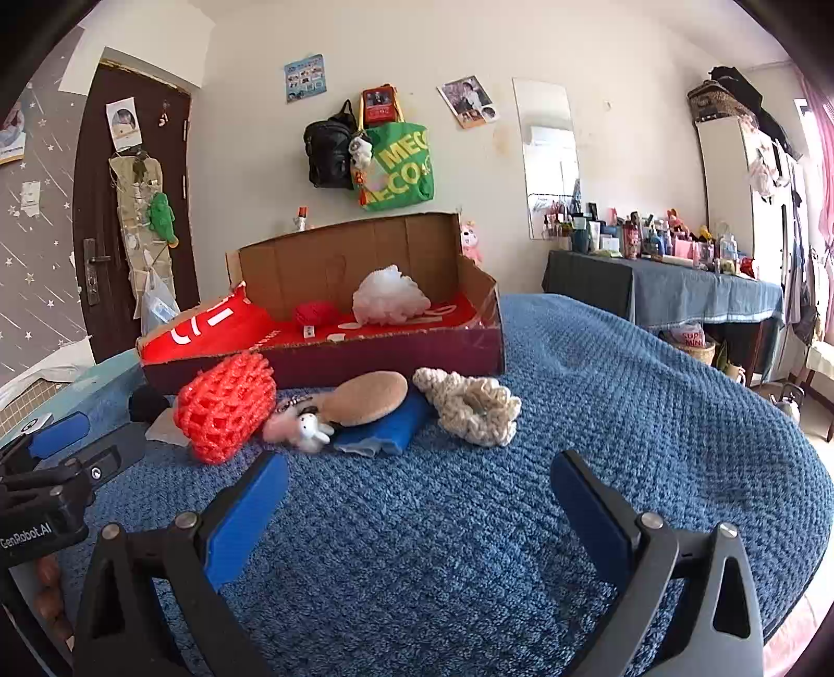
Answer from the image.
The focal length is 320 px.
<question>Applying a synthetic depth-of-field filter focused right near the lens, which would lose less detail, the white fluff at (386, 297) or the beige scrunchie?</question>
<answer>the beige scrunchie</answer>
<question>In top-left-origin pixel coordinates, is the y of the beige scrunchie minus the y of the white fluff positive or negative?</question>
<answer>positive</answer>
